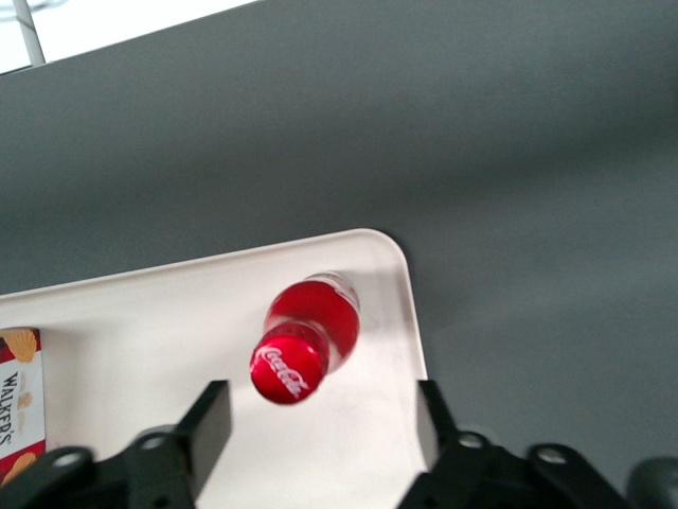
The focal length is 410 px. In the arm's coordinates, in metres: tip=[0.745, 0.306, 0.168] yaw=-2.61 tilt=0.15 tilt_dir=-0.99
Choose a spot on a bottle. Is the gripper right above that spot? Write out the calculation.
Bottle: at (302, 341)
Going straight down, the gripper lands at: (318, 392)
Error right in the image: about -0.007 m
Error up in the image: about 0.020 m
Image right, in the arm's axes = (cos(yaw), sin(yaw)) = (cos(-2.61), sin(-2.61)) = (-0.862, -0.507)
Image up, in the arm's axes = (-sin(yaw), cos(yaw)) = (0.507, -0.862)
Move = error right * image right + error up * image up = -0.007 * (-0.862, -0.507) + 0.020 * (0.507, -0.862) = (0.016, -0.014) m
Target = tip + move = (0.745, 0.306) + (0.016, -0.014) = (0.761, 0.292) m
Distance to move = sqrt(0.016^2 + (-0.014)^2) = 0.021 m
Lined up (within 0.02 m)? 0.021 >= 0.02, so no
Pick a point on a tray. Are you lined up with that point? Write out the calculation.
Tray: at (160, 319)
Going straight down, the gripper lands at: (318, 392)
Error right in the image: about -0.143 m
Error up in the image: about 0.006 m
Image right, in the arm's axes = (cos(yaw), sin(yaw)) = (cos(-2.61), sin(-2.61)) = (-0.862, -0.507)
Image up, in the arm's axes = (-sin(yaw), cos(yaw)) = (0.507, -0.862)
Move = error right * image right + error up * image up = -0.143 * (-0.862, -0.507) + 0.006 * (0.507, -0.862) = (0.126, 0.067) m
Target = tip + move = (0.745, 0.306) + (0.126, 0.067) = (0.871, 0.373) m
Distance to move = sqrt(0.126^2 + 0.067^2) = 0.143 m
Lined up (within 0.02 m)? 0.143 >= 0.02, so no
